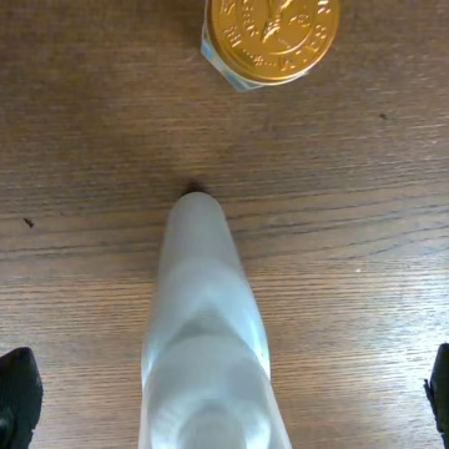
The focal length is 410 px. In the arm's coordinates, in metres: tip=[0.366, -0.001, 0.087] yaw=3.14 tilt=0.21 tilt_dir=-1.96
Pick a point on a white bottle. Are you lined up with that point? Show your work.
White bottle: at (208, 404)
Where the gripper would land: (235, 368)
Offset right in the image ≈ -0.007 m
Offset up in the image ≈ 0.004 m
Image right, in the arm's axes = (cos(yaw), sin(yaw)) = (cos(3.14), sin(3.14)) = (-1.000, 0.002)
Image up, in the arm's axes = (-sin(yaw), cos(yaw)) = (-0.002, -1.000)
Move = offset right × image right + offset up × image up = -0.007 × (-1.000, 0.002) + 0.004 × (-0.002, -1.000) = (0.007, -0.004) m
New position = tip + move = (0.366, -0.001) + (0.007, -0.004) = (0.373, -0.005) m
Length of the move = √(0.007² + (-0.004)²) = 0.008 m
Lined up (within 0.02 m)? 0.008 < 0.02, so yes
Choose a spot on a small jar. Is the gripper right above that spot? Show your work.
Small jar: at (267, 36)
Where the gripper would land: (235, 368)
Offset right in the image ≈ 0.012 m
Offset up in the image ≈ 0.081 m
Image right, in the arm's axes = (cos(yaw), sin(yaw)) = (cos(3.14), sin(3.14)) = (-1.000, 0.002)
Image up, in the arm's axes = (-sin(yaw), cos(yaw)) = (-0.002, -1.000)
Move = offset right × image right + offset up × image up = 0.012 × (-1.000, 0.002) + 0.081 × (-0.002, -1.000) = (-0.012, -0.081) m
New position = tip + move = (0.366, -0.001) + (-0.012, -0.081) = (0.354, -0.082) m
Length of the move = √((-0.012)² + (-0.081)²) = 0.082 m
Lined up (within 0.02 m)? 0.082 ≥ 0.02, so no
